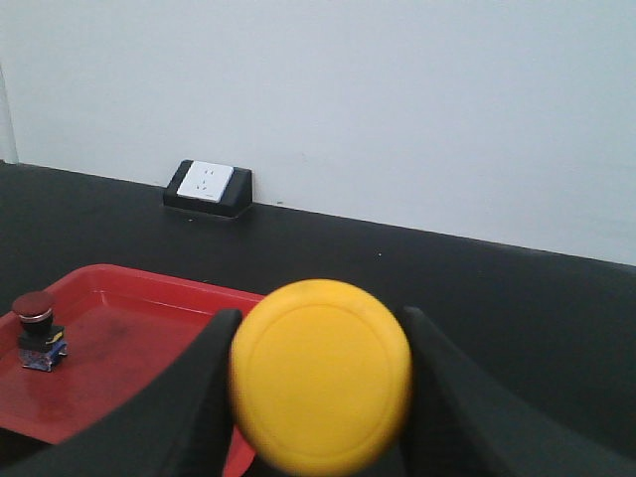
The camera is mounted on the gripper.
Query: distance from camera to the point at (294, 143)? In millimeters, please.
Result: ~919 mm
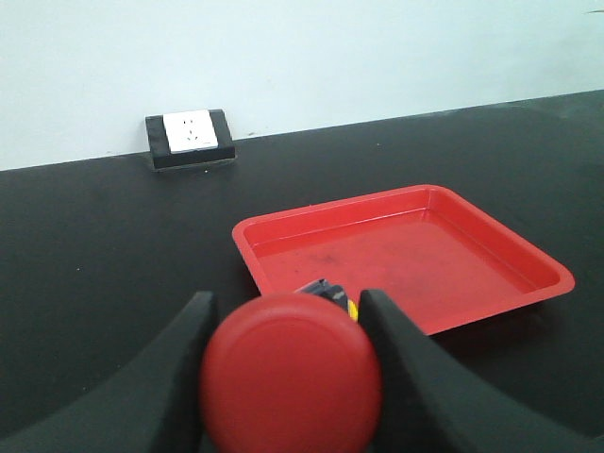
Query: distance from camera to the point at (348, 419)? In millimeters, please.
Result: ~92 mm
